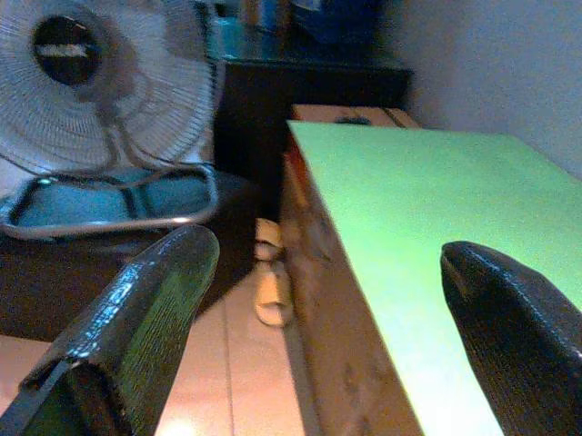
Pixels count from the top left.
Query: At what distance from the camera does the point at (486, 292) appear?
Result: 81 mm
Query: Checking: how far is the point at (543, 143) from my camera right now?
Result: 651 mm
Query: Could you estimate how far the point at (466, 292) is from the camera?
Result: 88 mm
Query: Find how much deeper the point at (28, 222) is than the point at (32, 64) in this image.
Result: 129 mm
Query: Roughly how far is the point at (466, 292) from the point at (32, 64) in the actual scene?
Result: 664 mm
